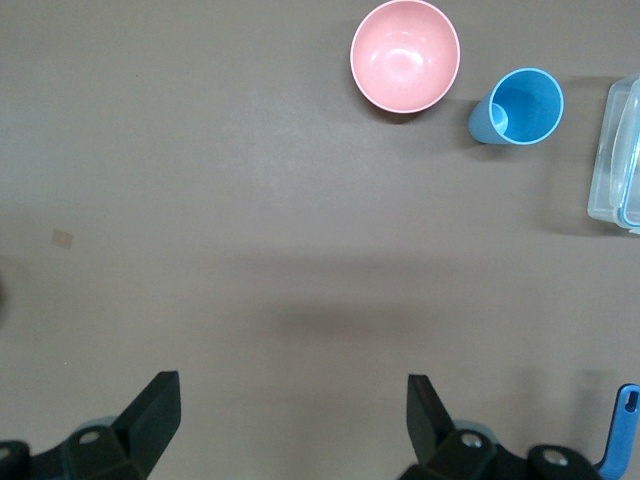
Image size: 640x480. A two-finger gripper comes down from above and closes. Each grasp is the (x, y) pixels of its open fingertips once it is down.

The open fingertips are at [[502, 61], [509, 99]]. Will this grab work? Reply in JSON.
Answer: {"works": true}

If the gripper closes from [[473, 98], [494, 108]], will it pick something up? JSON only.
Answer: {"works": true}

